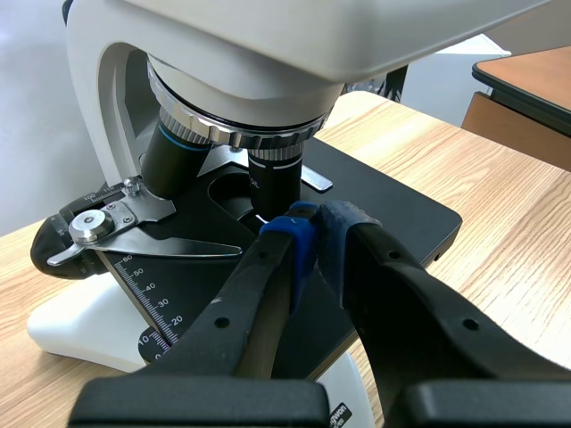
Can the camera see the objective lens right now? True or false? True
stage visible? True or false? True
